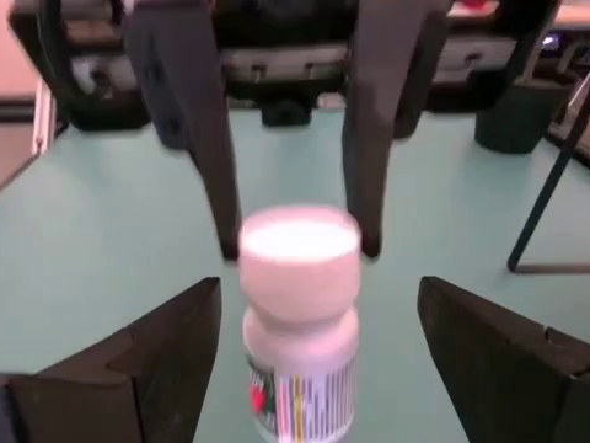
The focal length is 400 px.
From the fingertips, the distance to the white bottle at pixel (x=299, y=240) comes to 2.0 cm.
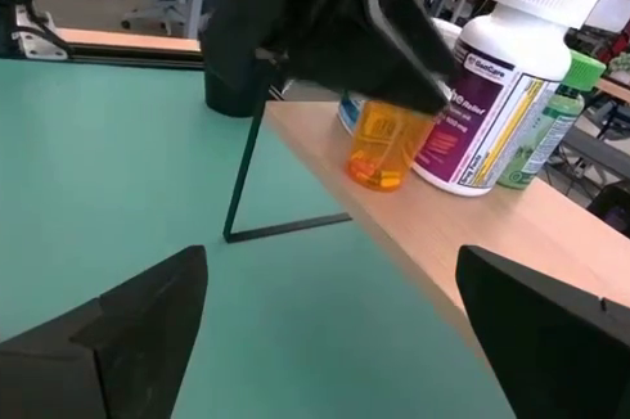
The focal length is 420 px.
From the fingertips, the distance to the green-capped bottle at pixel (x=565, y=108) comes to 24.4 cm.
